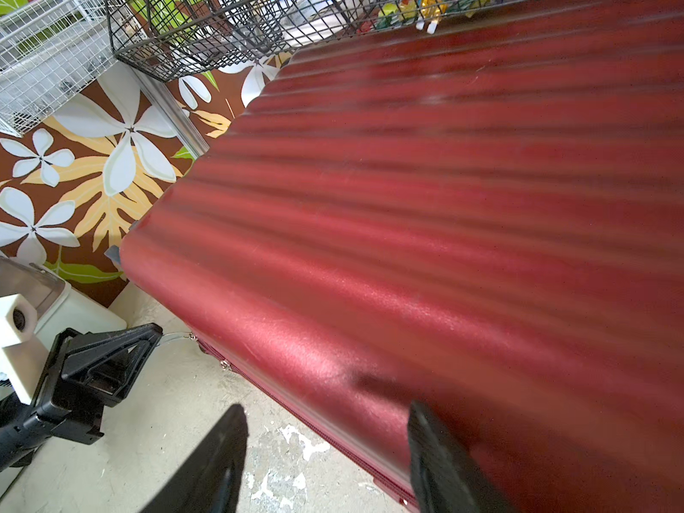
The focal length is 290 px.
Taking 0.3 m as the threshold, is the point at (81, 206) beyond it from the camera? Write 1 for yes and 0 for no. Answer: 1
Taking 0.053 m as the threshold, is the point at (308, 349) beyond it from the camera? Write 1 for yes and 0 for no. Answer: 1
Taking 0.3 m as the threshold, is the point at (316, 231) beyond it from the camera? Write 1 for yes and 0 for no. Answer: 0
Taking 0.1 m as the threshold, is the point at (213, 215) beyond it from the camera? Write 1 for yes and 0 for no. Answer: 1
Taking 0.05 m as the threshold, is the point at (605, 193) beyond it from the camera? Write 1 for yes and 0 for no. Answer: 1
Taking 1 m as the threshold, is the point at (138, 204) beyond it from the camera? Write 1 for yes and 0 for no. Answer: 0
